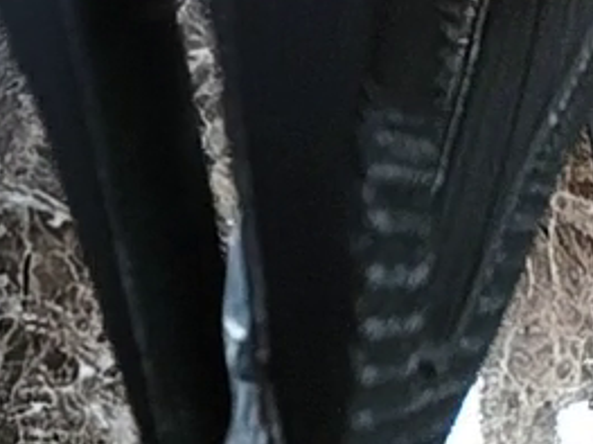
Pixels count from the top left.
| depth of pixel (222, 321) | 0.066 m |
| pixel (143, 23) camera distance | 0.057 m |
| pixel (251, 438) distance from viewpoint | 0.061 m |
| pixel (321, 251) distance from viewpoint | 0.046 m |
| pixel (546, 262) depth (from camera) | 0.297 m |
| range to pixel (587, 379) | 0.275 m |
